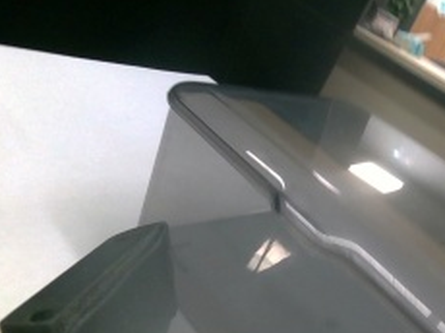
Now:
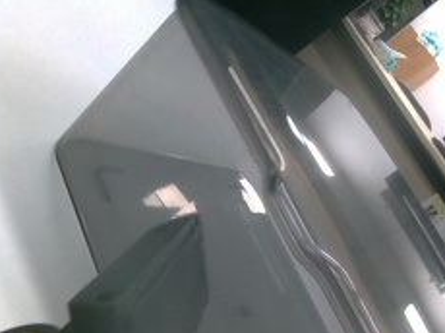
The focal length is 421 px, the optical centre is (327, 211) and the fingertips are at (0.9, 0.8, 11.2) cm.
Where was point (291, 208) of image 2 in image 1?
[297, 216]
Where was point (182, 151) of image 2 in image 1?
[229, 210]
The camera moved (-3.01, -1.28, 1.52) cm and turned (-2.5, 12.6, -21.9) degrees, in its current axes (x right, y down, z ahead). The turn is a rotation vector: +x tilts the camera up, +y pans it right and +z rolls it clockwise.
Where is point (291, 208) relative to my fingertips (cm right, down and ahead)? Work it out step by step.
In image 1: (297, 216)
Lens distortion: small
Corrected for the turn = (297, 216) rotated by (2.5, -12.6, 21.9) degrees = (207, 168)
Shift in x = 207 - 291 = -84 px
Pixels from centre = 207 - 327 = -120 px
Depth = (focal length * move right - pixels from centre * move ahead) / shift = (421 * (-3.01) - (-120) * 1.52) / (-84) = (-1267.21 - (-182.4)) / (-84) = -1084.81 / (-84) = 12.9 cm
Right of the camera = (x - centre x) * depth / focal length = (291 - 327) * 12.9 / 421 = -1.1 cm
Down from the camera = (y - centre y) * depth / focal length = (208 - 211) * 12.9 / 421 = -0.1 cm
From the fingertips = (right, down, depth) - fingertips = (-1.1, -0.1, 12.9) - (0.9, 0.8, 11.2) = (-2.0, -0.9, 1.7) cm
Would the fingertips close on that exact spot? no
